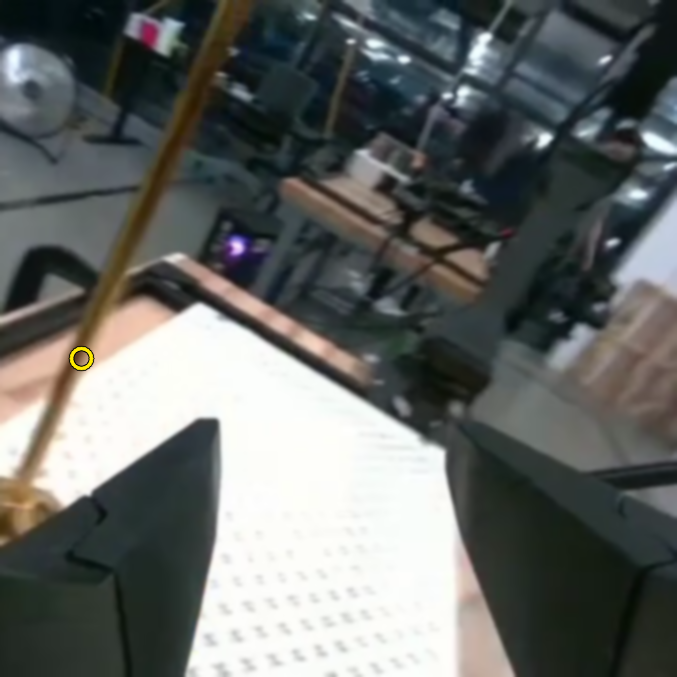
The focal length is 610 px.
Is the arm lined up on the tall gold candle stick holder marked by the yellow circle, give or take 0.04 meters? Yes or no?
no
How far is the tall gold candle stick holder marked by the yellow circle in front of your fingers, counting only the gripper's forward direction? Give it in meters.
0.062 meters
